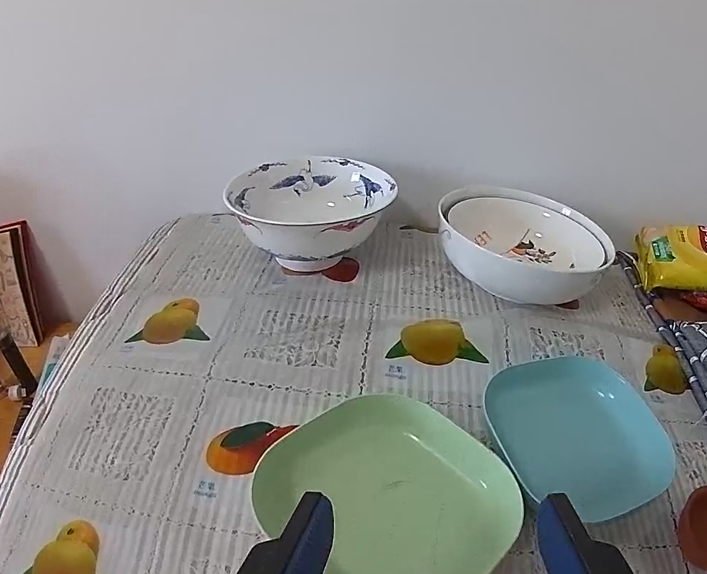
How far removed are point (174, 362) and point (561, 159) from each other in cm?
49.4

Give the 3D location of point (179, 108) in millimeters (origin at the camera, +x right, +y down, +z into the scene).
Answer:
(-230, -240, 519)

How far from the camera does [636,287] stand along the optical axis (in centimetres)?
47.7

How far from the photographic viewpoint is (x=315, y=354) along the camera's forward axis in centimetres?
36.5

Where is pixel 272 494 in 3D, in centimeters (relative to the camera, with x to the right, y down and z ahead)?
(-5.0, 11.6, 23.5)

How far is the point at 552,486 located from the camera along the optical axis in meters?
0.259

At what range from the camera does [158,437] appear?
29.5cm

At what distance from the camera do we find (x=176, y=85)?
504 mm

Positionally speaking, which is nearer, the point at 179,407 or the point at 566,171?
the point at 179,407

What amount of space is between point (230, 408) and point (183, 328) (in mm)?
113

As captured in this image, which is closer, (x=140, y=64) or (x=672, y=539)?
(x=672, y=539)

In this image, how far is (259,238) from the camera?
42.2 centimetres

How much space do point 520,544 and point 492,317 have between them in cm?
21.8

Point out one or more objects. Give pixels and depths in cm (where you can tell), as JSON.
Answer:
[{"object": "blue-patterned bowl", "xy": [311, 220]}, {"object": "green plate", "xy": [387, 507], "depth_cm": 24.6}, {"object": "fruit-print table", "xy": [168, 408], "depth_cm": 31.8}, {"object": "blue plate", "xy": [577, 435], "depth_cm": 29.3}]

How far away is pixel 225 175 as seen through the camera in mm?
563

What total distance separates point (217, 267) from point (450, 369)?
273mm

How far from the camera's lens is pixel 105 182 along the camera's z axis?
0.572 meters

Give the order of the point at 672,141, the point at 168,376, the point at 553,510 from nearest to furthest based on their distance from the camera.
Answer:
the point at 553,510 → the point at 168,376 → the point at 672,141
